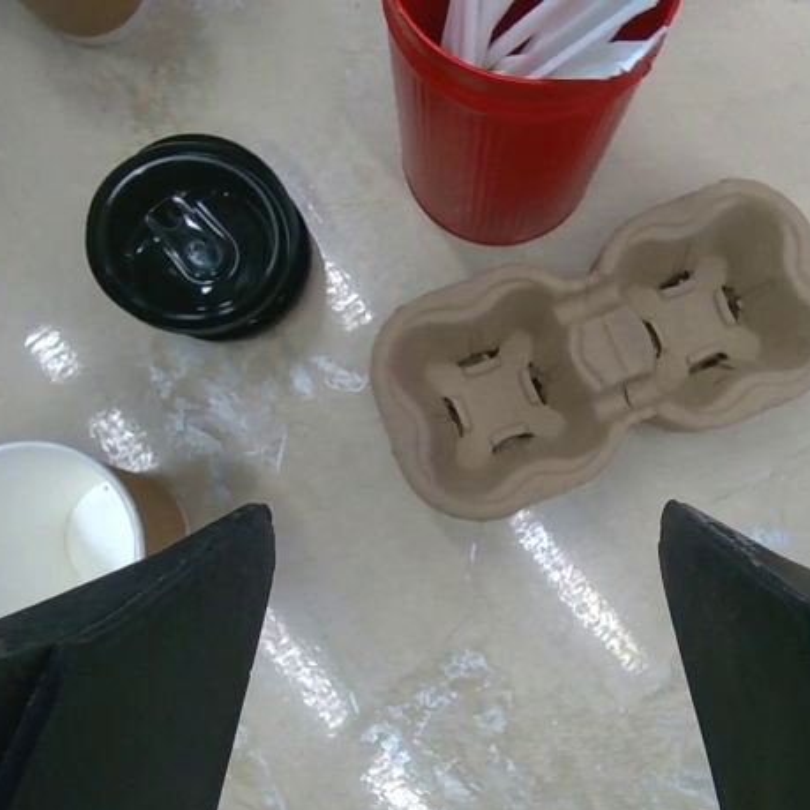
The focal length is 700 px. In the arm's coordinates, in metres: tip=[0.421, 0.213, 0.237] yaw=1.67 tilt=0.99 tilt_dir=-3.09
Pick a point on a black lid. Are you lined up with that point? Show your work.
Black lid: pixel (198, 239)
Spot straight below the gripper: (446, 515)
Gap right in the picture: about -0.119 m
Gap up in the picture: about 0.131 m
Picture right, in the arm's axes = (cos(yaw), sin(yaw)) = (cos(1.67), sin(1.67)) = (-0.099, 0.995)
Picture up, in the arm's axes = (-sin(yaw), cos(yaw)) = (-0.995, -0.099)
Move = gap right * picture right + gap up * picture up = -0.119 * (-0.099, 0.995) + 0.131 * (-0.995, -0.099) = (-0.119, -0.131) m
New position = tip + move = (0.421, 0.213) + (-0.119, -0.131) = (0.302, 0.082) m
Distance to move = sqrt((-0.119)^2 + (-0.131)^2) = 0.177 m
Lined up (within 0.02 m)? 0.177 >= 0.02, so no
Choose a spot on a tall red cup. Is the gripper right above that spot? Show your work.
Tall red cup: pixel (503, 150)
Spot straight below the gripper: (446, 515)
Gap right in the picture: about 0.020 m
Gap up in the picture: about 0.145 m
Picture right, in the arm's axes = (cos(yaw), sin(yaw)) = (cos(1.67), sin(1.67)) = (-0.099, 0.995)
Picture up, in the arm's axes = (-sin(yaw), cos(yaw)) = (-0.995, -0.099)
Move = gap right * picture right + gap up * picture up = 0.020 * (-0.099, 0.995) + 0.145 * (-0.995, -0.099) = (-0.146, 0.006) m
New position = tip + move = (0.421, 0.213) + (-0.146, 0.006) = (0.275, 0.219) m
Distance to move = sqrt((-0.146)^2 + 0.006^2) = 0.146 m
Lined up (within 0.02 m)? 0.146 >= 0.02, so no
